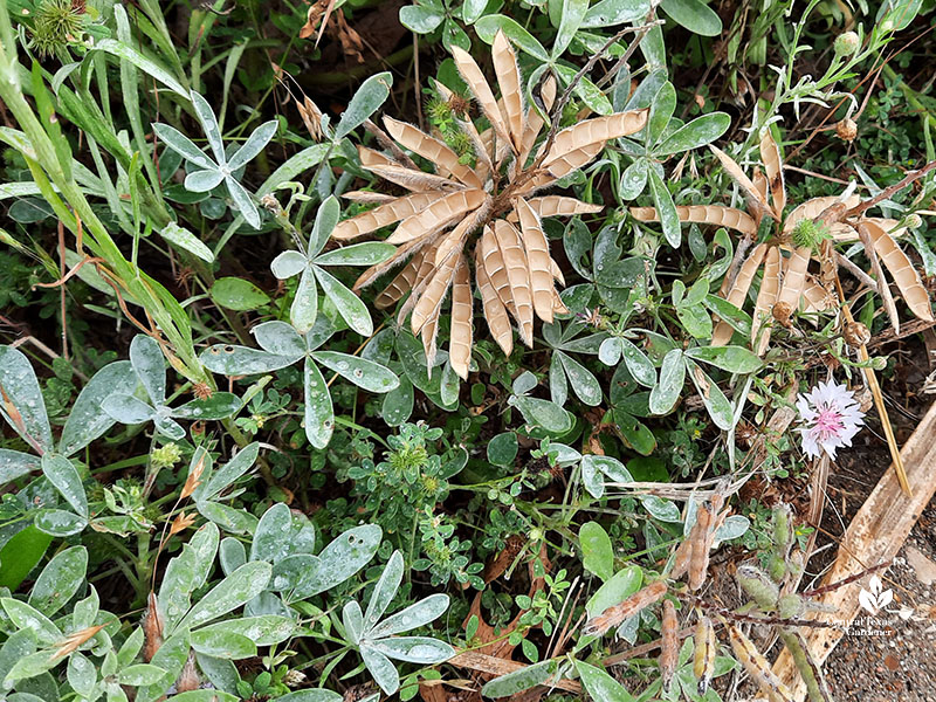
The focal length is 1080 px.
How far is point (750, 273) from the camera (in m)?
0.44
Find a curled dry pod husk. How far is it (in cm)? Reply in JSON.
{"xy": [669, 642], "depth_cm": 37.9}
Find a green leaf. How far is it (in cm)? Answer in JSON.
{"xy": [242, 631], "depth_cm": 37.6}
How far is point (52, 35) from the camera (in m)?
0.37
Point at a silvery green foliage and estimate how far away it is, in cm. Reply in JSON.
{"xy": [311, 356], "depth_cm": 42.1}
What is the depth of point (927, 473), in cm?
49.6
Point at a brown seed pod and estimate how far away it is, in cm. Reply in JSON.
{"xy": [703, 653], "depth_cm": 37.6}
